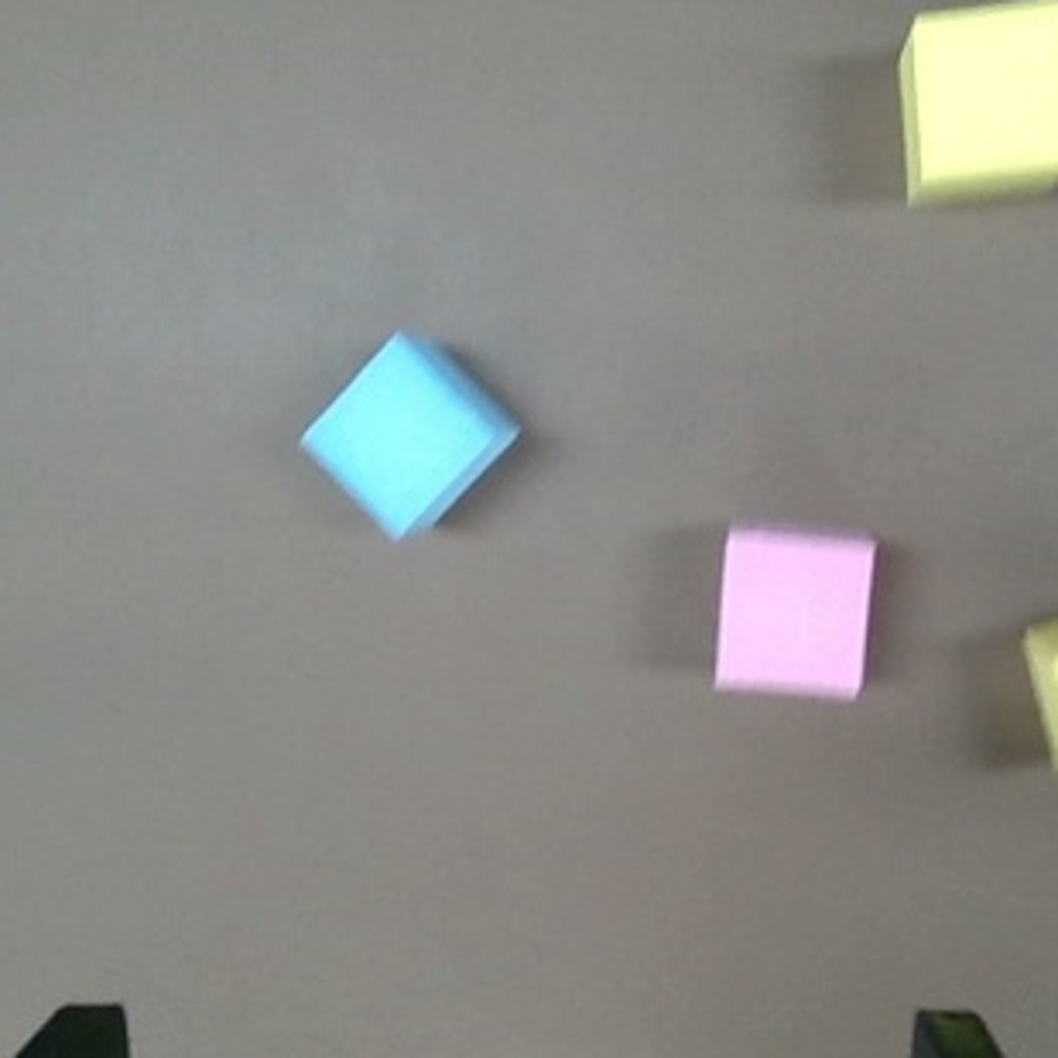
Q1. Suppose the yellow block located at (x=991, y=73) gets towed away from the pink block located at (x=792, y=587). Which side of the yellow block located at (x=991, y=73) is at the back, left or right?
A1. left

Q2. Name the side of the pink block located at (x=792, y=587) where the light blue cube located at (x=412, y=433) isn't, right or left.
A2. right

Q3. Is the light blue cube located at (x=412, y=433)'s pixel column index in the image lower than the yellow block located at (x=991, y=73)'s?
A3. yes

